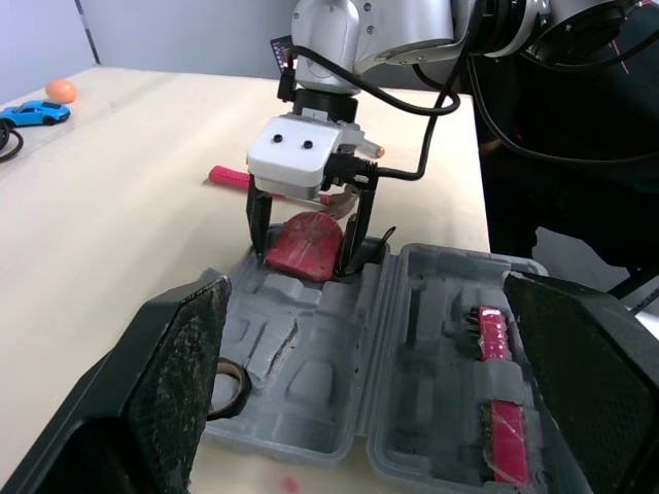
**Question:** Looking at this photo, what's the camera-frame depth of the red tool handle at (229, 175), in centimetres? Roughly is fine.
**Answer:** 46

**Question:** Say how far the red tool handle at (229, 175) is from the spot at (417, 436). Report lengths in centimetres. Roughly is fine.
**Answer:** 34

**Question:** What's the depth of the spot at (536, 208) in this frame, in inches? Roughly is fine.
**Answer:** 34

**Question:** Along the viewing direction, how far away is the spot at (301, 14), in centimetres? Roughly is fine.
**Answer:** 26

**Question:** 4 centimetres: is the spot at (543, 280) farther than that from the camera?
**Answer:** yes

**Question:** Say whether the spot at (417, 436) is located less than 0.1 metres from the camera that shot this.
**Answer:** no

